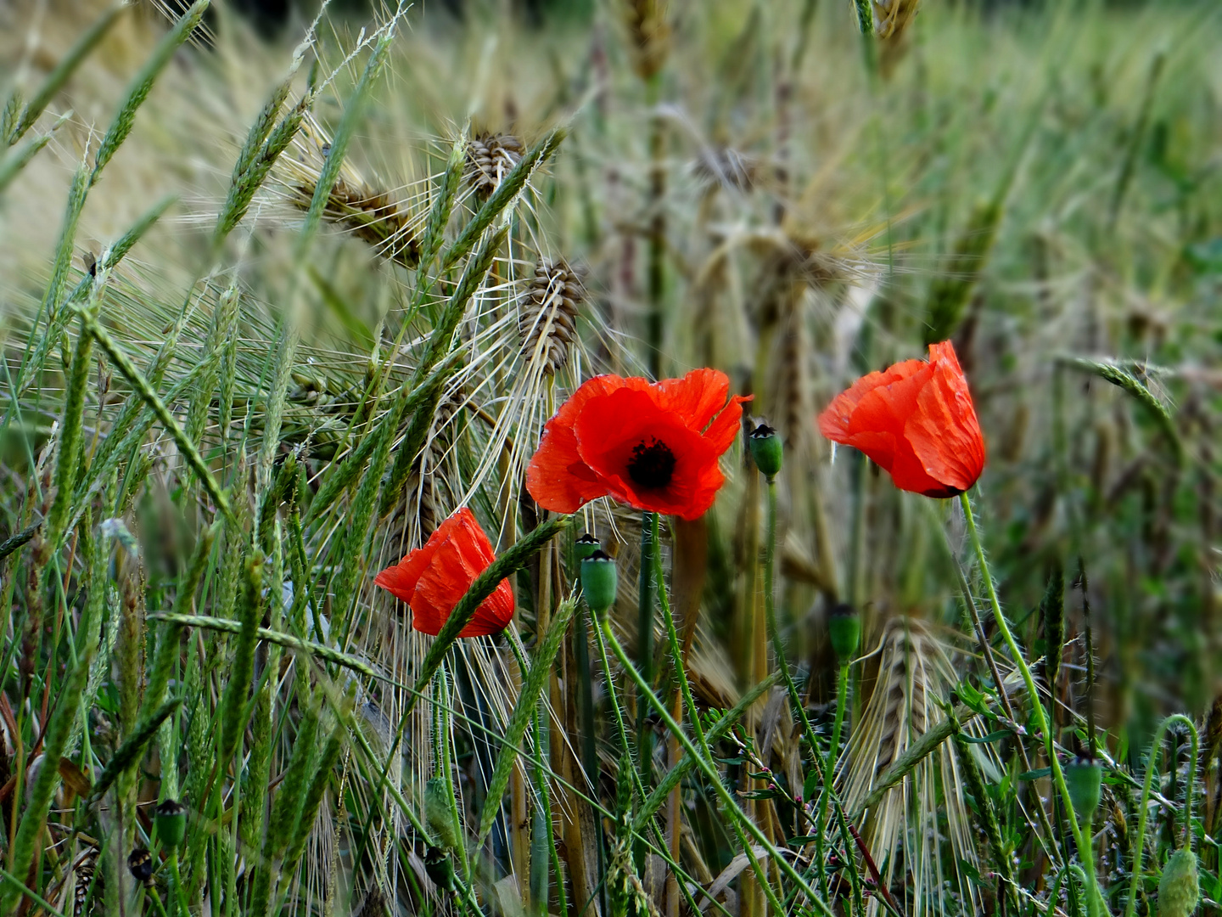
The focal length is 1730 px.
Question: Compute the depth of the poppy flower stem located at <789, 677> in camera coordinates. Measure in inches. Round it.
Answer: Maybe 25 inches.

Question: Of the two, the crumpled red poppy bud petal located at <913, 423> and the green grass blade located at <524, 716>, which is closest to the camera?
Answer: Pretty sure it's the green grass blade.

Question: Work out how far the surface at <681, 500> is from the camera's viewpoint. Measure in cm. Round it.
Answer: The depth is 62 centimeters.

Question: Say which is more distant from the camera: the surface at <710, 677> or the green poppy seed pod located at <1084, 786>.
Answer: the surface at <710, 677>

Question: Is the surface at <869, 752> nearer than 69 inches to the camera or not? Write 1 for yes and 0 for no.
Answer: 1

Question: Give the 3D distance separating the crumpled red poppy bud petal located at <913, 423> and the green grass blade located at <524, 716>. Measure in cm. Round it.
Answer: Around 20 centimeters, point to point.

